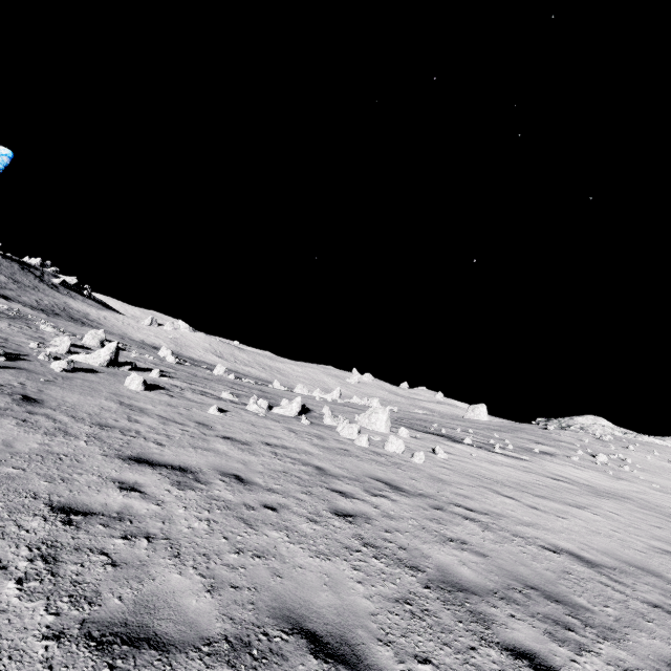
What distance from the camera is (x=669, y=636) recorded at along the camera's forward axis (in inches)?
194

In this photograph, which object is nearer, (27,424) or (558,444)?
(27,424)

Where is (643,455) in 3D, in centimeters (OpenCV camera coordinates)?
(2459, 959, 2681)

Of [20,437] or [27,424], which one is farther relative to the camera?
[27,424]

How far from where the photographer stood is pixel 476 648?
12.1 feet

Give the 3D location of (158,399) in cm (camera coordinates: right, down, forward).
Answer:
(-643, 235, 1222)

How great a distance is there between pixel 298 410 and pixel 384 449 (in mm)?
4407

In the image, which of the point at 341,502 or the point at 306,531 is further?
the point at 341,502

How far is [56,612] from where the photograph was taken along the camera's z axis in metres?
2.78

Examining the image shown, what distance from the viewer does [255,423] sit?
12195 mm

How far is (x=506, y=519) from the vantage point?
8.29 m

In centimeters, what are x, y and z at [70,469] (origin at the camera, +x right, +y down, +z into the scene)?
(-417, 211, 529)

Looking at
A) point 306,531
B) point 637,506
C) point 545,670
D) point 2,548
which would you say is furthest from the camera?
point 637,506

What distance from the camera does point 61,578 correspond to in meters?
3.15

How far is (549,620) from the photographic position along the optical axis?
4578 millimetres

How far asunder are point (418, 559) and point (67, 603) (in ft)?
14.9

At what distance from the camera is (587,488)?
1482 cm

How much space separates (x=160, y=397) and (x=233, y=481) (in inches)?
307

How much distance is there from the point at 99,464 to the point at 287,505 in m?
3.29

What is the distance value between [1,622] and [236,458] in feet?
17.5

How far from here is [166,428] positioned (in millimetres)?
8883

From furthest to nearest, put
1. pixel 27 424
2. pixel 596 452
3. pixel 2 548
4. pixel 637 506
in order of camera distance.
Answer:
pixel 596 452
pixel 637 506
pixel 27 424
pixel 2 548

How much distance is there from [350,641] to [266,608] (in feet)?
2.94
